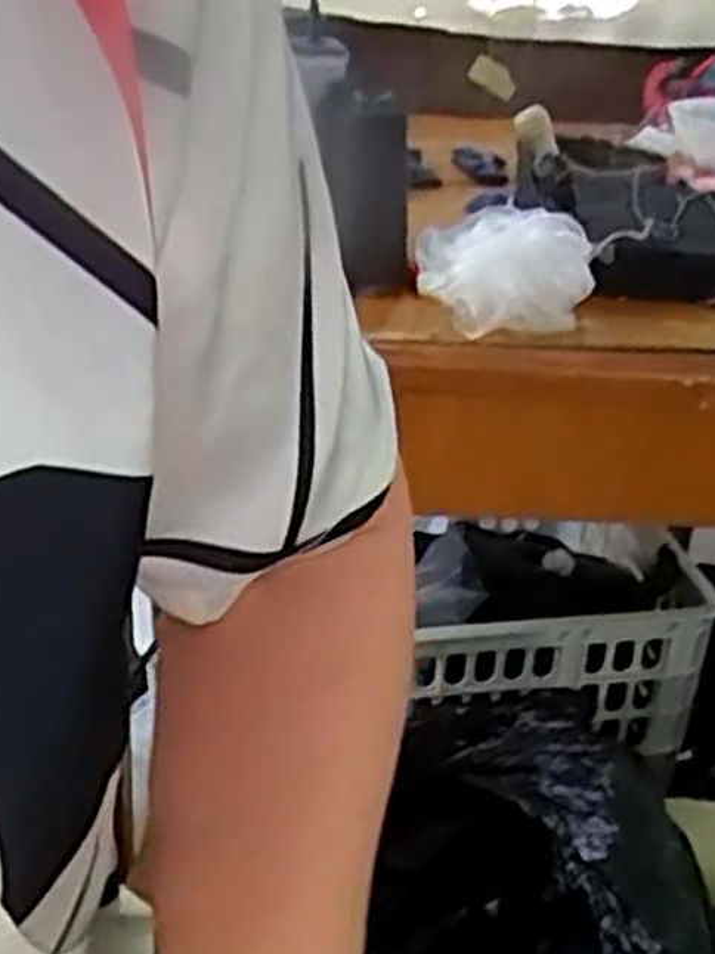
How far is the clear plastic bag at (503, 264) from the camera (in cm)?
65.7
